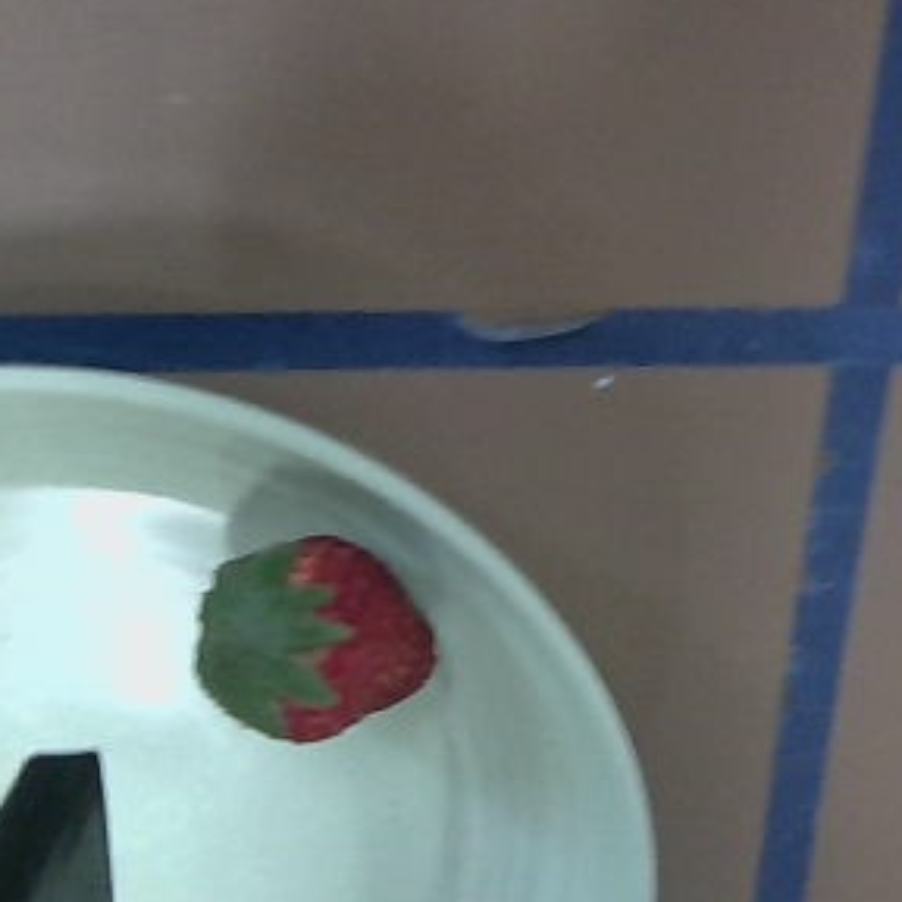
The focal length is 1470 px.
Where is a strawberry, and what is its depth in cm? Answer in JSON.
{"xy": [311, 634], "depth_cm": 21.4}
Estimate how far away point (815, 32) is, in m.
0.21
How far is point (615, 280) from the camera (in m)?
0.22
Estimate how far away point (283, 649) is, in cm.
21.4
